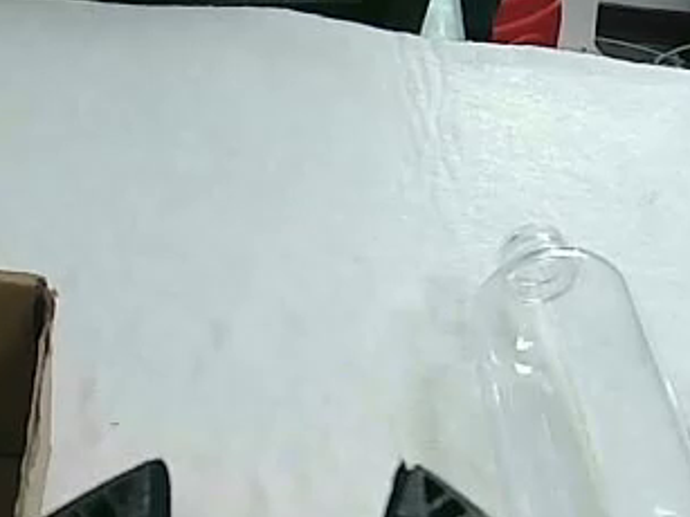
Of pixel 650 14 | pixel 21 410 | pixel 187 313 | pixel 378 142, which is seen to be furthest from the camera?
pixel 650 14

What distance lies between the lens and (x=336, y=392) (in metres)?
0.264

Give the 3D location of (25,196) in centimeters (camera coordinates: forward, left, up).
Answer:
(30.2, 9.7, 1.9)

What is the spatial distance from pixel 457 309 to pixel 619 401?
50 millimetres

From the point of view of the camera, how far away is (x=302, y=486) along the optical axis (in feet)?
0.781

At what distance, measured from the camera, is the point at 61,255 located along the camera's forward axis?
0.285 m

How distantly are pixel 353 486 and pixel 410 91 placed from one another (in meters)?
0.190

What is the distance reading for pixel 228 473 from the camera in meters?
0.237

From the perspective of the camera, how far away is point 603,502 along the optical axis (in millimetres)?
252

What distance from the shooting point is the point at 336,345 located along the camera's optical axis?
0.277 meters

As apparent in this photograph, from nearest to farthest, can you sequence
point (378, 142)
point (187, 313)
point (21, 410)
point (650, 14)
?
point (21, 410)
point (187, 313)
point (378, 142)
point (650, 14)

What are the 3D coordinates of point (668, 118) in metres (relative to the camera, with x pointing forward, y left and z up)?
(0.406, -0.121, 0.052)

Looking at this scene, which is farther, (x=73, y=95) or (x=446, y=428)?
(x=73, y=95)

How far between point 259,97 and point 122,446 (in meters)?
0.169

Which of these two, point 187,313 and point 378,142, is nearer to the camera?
point 187,313

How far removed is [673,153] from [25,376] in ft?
0.871

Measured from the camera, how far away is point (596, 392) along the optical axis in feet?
0.925

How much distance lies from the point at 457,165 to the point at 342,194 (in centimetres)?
4.7

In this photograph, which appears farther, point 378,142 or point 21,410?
point 378,142

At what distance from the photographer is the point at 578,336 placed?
298 mm

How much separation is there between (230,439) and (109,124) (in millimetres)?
140

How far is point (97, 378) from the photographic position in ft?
0.825

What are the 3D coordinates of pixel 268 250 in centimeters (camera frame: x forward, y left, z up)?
(30.3, 2.3, 0.2)
